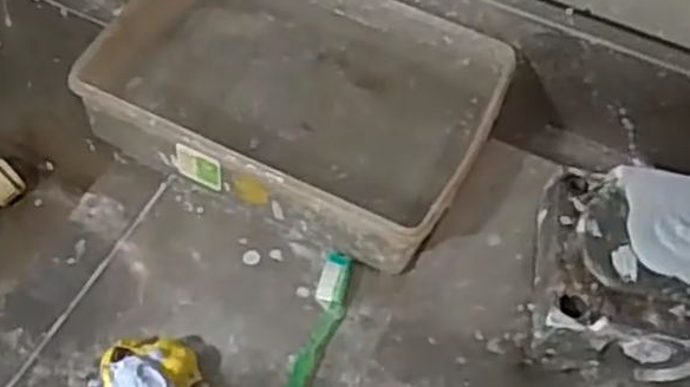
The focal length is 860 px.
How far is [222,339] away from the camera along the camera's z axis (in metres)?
0.551

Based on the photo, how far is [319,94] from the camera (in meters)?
0.658

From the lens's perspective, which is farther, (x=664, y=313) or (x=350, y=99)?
(x=350, y=99)

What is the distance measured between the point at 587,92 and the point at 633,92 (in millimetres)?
32

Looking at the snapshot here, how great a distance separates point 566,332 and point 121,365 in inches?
10.28

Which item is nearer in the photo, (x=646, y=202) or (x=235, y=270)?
(x=646, y=202)

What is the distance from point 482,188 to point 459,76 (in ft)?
0.374

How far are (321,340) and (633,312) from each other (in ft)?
0.621

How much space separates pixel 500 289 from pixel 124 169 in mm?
282

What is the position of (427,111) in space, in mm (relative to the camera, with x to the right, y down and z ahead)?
(62, -63, 659)

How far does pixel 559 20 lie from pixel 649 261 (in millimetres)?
195

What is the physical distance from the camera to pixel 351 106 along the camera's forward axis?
2.144ft

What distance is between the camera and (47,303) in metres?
0.553

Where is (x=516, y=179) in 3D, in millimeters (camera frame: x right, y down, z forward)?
(121, -10, 615)

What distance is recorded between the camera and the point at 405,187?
61.6 centimetres

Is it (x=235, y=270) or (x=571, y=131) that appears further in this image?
(x=571, y=131)

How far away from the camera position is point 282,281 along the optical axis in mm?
582

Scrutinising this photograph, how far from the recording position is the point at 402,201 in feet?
1.997

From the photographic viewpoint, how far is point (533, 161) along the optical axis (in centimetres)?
62.7

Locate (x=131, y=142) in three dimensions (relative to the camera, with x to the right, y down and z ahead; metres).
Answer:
(-0.152, -0.037, 0.605)

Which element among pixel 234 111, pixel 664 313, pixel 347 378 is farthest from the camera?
pixel 234 111

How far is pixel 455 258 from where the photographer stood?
1.890 ft

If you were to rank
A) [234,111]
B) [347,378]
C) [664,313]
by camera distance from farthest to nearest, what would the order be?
[234,111] > [347,378] > [664,313]
